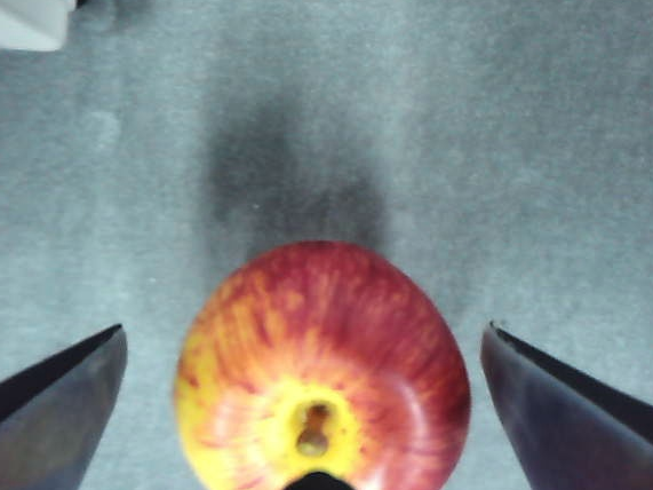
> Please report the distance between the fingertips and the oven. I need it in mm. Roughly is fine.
108 mm, roughly.
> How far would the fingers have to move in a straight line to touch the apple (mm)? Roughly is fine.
It's 22 mm.
